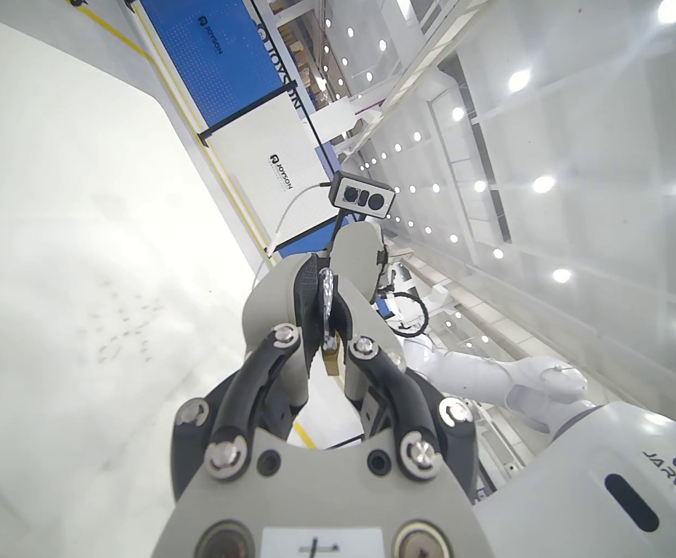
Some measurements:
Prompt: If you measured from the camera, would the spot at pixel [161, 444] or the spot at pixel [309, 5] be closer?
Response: The spot at pixel [161, 444].

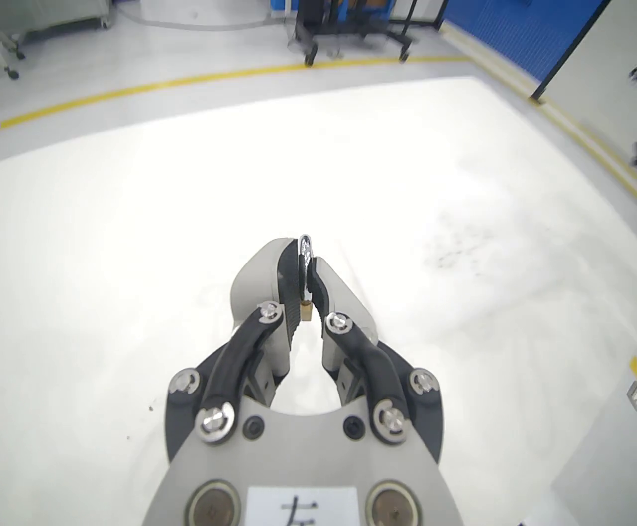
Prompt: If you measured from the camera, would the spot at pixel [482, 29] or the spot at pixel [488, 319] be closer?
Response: The spot at pixel [488, 319].

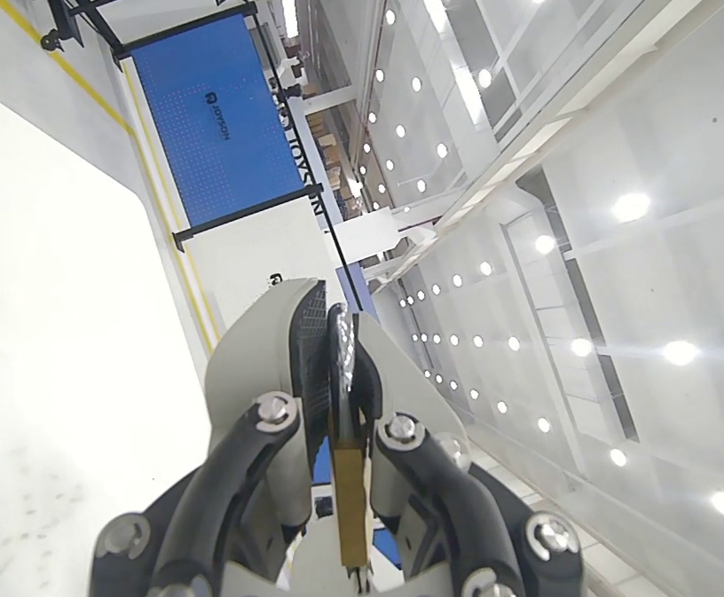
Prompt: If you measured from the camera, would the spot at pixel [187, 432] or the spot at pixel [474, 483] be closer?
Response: The spot at pixel [474, 483].

